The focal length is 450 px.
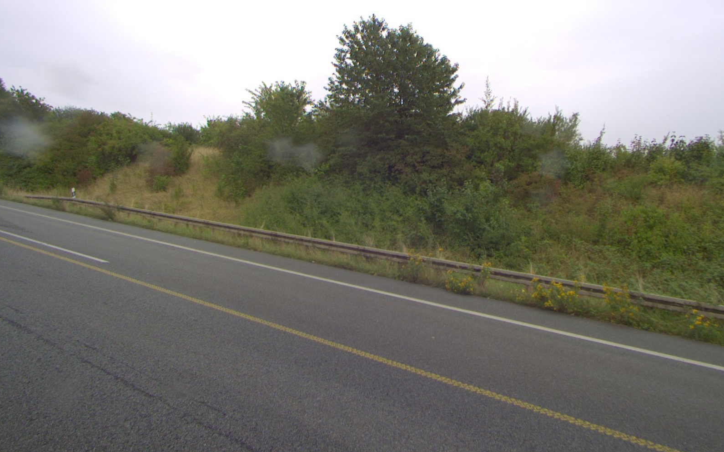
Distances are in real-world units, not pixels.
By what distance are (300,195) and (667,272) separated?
1552 centimetres

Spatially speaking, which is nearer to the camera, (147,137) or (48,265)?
(48,265)

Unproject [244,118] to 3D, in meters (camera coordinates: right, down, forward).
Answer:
(-9.44, -8.34, 36.70)

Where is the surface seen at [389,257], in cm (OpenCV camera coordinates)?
(88, 98, 1427)

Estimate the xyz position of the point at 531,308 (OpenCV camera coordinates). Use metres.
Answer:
(4.17, 1.94, 10.84)

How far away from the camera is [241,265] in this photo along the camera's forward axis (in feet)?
39.0

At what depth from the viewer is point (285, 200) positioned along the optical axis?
22506mm

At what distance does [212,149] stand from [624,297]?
29.0 metres

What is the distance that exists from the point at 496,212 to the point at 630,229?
15.2 feet

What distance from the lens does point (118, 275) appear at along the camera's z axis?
8229 mm

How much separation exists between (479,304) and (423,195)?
12.4 metres

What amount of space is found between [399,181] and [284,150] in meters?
9.74

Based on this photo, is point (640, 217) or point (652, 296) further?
point (640, 217)

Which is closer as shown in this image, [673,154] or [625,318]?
[625,318]

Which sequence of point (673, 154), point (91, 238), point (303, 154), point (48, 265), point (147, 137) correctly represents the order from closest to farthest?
point (48, 265), point (91, 238), point (673, 154), point (303, 154), point (147, 137)

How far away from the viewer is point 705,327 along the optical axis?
924cm

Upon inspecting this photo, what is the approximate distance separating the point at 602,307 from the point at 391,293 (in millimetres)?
5323

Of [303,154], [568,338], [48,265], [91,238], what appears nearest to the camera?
[568,338]

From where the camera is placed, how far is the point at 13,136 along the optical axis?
44.9 m

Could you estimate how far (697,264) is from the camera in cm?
1358

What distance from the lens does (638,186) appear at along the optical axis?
697 inches

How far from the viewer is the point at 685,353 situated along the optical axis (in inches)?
300

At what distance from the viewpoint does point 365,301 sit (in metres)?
8.72
